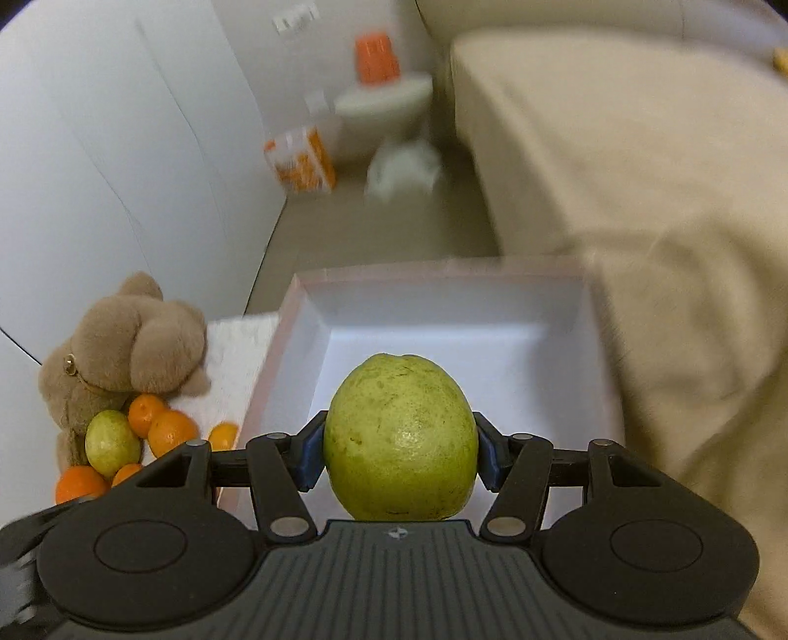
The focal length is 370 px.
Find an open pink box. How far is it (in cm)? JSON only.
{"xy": [443, 303], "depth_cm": 24.9}
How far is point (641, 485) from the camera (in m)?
0.068
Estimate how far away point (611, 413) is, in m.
0.153
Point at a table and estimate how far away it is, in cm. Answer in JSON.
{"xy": [236, 354], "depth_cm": 31.8}
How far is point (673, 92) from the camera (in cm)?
43.3
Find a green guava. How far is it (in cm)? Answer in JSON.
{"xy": [400, 438], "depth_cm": 9.8}
